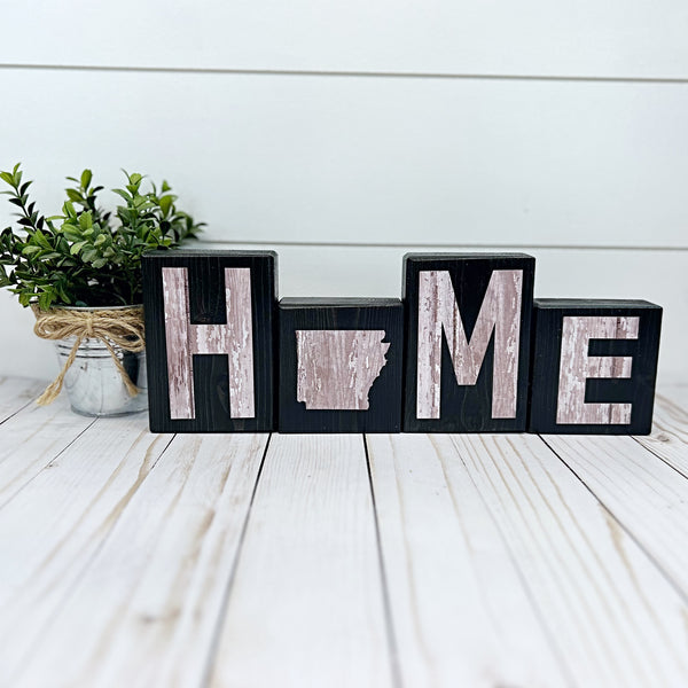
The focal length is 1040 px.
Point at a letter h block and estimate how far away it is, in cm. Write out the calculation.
Position in the image: (211, 341)
Edges: (209, 251), (213, 430)
Apparent size = √((213 - 209)² + (430 - 251)²) = 179 px
Real size ≈ 12.8 cm
Distance from the camera = focal length × real size / apparent size = 1040 × 12.8 / 179 = 74.4 cm
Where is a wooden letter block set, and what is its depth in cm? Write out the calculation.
Position in the image: (391, 352)
Edges: (148, 343), (653, 361)
Apparent size = √((653 - 148)² + (361 - 343)²) = 505 px
Real size ≈ 36.5 cm
Distance from the camera = focal length × real size / apparent size = 1040 × 36.5 / 505 = 75.2 cm
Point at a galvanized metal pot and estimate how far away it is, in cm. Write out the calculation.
Position in the image: (102, 377)
Edges: (55, 342), (145, 409)
Apparent size = √((145 - 55)² + (409 - 342)²) = 112 px
Real size ≈ 8.5 cm
Distance from the camera = focal length × real size / apparent size = 1040 × 8.5 / 112 = 78.9 cm
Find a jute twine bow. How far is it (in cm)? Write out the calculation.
Position in the image: (91, 329)
Edges: (39, 336), (142, 330)
Apparent size = √((142 - 39)² + (336 - 330)²) = 103 px
Real size ≈ 7.6 cm
Distance from the camera = focal length × real size / apparent size = 1040 × 7.6 / 103 = 76.7 cm
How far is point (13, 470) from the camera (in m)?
0.689
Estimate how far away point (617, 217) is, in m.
0.871
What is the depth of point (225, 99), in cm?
84.7
